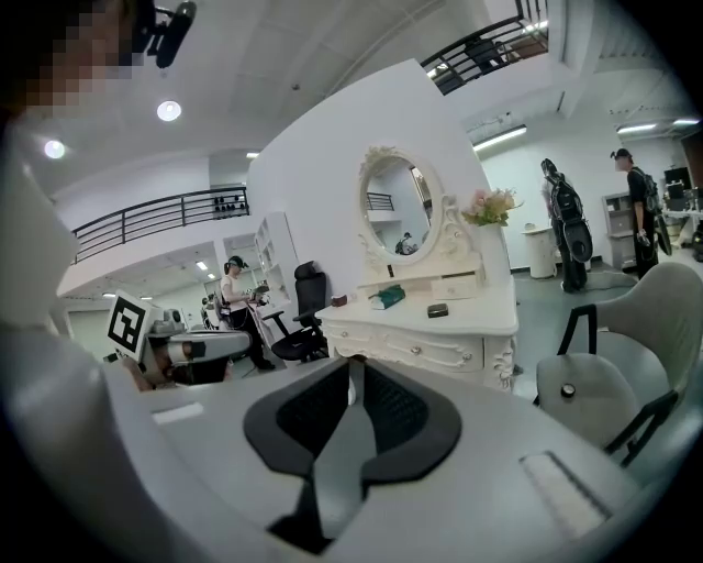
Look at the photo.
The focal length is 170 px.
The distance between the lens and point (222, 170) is 3069 mm.
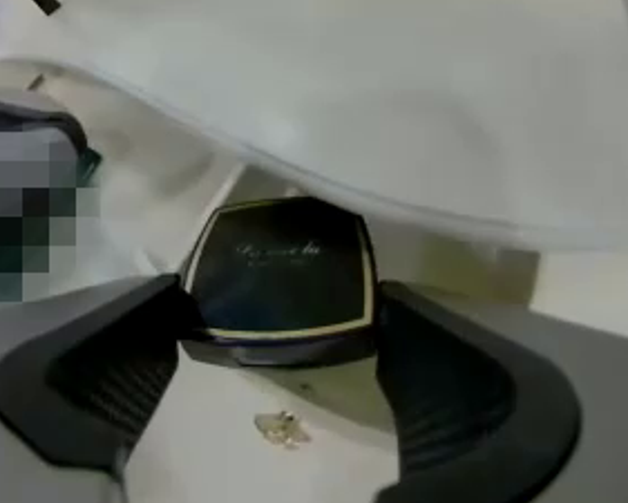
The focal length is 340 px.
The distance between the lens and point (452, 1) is 120 mm.
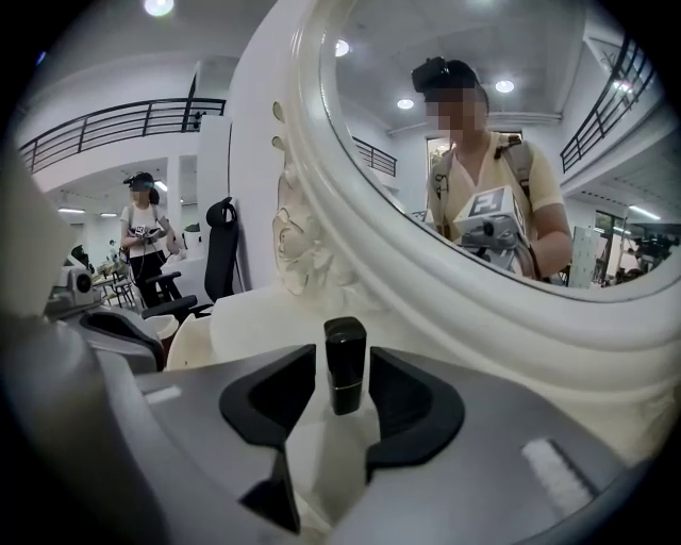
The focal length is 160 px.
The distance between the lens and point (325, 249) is 167 mm.
